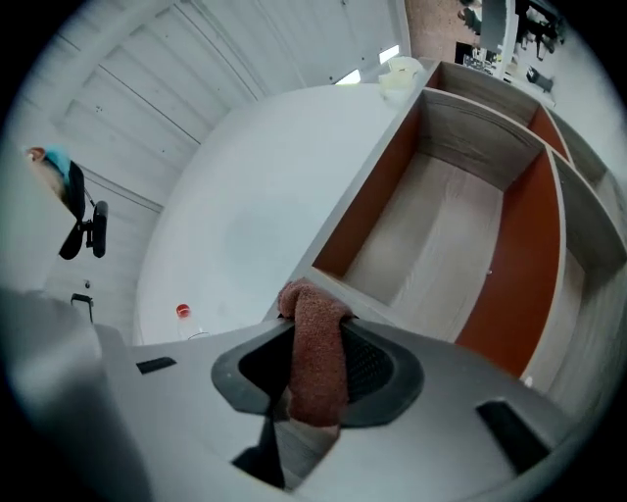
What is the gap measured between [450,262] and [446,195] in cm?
12.3

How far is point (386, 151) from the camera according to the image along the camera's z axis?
0.422ft

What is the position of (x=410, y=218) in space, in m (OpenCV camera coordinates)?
(0.163, -0.051, 0.223)

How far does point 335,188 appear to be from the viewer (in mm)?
285

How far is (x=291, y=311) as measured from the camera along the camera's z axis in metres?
0.097

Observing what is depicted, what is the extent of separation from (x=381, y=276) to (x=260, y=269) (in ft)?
0.772

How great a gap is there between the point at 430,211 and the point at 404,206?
4.8cm

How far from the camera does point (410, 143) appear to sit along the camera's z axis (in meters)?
0.187

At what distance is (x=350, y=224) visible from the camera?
14.2 cm

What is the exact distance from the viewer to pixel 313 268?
118mm

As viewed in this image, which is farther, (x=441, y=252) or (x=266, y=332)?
(x=441, y=252)

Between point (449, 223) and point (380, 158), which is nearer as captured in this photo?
point (380, 158)

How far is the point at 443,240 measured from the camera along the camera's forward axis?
194mm

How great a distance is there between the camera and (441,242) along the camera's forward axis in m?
0.195

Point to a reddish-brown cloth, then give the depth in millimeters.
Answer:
(319, 357), 75 millimeters

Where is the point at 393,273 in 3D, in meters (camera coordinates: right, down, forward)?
(0.121, 0.038, 0.210)

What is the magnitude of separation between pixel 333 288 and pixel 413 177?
0.271 m

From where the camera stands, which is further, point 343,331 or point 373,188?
point 373,188
